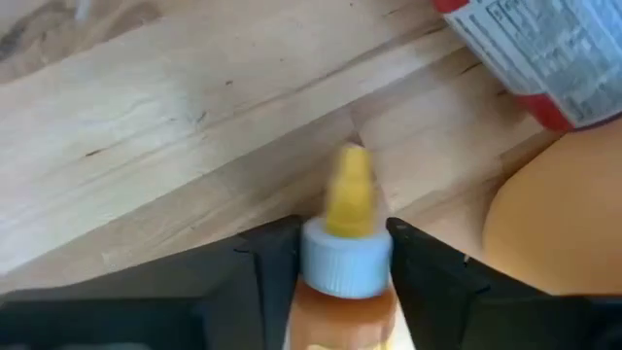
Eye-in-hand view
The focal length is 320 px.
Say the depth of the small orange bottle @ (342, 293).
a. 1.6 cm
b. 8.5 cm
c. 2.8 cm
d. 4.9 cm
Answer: b.
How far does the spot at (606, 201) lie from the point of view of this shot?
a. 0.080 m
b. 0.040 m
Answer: a.
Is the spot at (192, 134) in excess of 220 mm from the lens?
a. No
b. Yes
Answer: a.
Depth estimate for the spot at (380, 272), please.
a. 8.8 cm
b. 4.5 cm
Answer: a.
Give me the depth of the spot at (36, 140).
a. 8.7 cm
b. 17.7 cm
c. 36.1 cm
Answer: a.
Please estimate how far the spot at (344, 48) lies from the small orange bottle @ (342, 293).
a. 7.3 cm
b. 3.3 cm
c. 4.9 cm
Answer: a.
